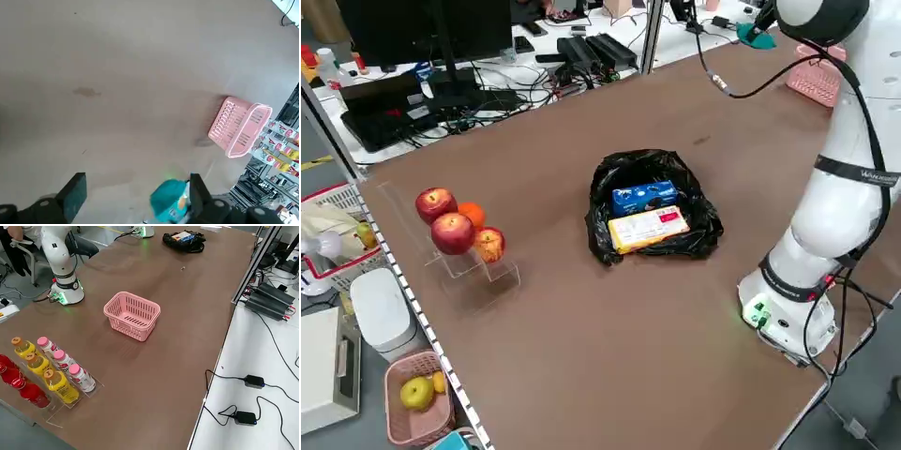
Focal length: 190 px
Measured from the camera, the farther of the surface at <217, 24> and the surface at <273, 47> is the surface at <273, 47>.
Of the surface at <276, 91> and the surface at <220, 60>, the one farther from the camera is the surface at <276, 91>.
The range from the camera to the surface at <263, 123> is 87.6 centimeters.
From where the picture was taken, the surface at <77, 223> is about 73.2 centimeters away.
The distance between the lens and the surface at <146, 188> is 87.5 centimeters.
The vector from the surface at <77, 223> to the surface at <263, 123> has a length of 91.9 centimeters.
